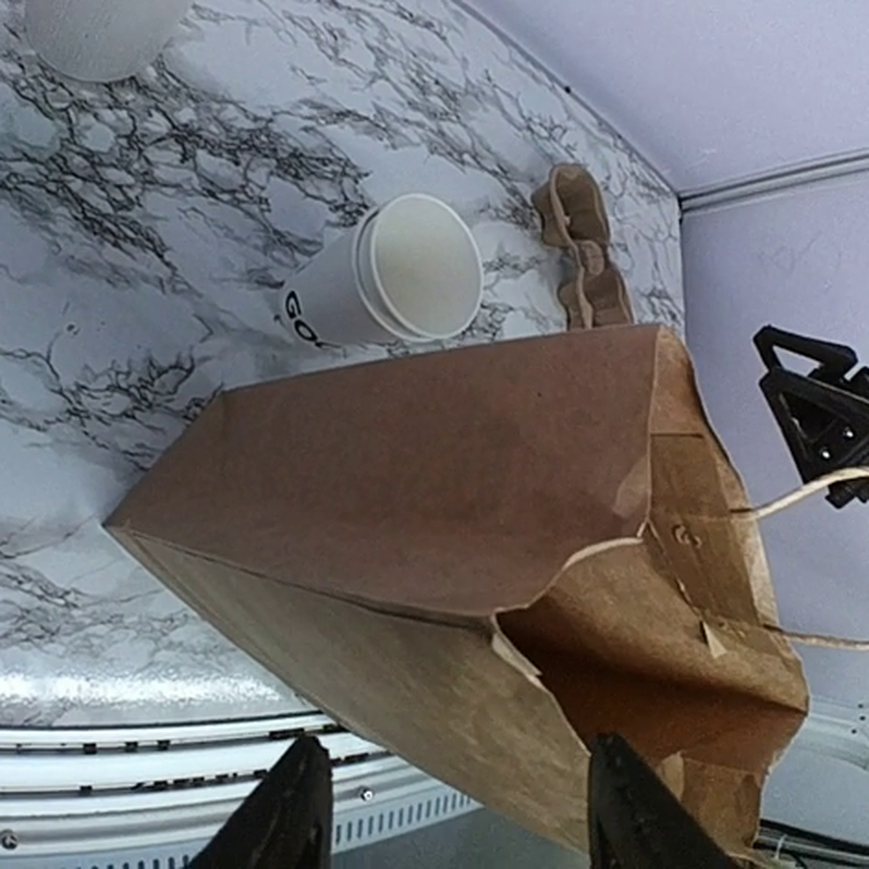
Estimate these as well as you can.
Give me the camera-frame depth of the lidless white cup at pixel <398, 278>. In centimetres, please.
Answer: 33.5 cm.
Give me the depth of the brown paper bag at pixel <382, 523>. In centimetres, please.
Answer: 19.1 cm.
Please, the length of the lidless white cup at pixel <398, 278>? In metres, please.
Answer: 0.115 m.
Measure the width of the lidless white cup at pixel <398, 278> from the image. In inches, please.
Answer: 3.0 in.
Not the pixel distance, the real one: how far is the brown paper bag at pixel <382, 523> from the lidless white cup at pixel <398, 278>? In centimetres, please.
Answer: 18.4 cm.
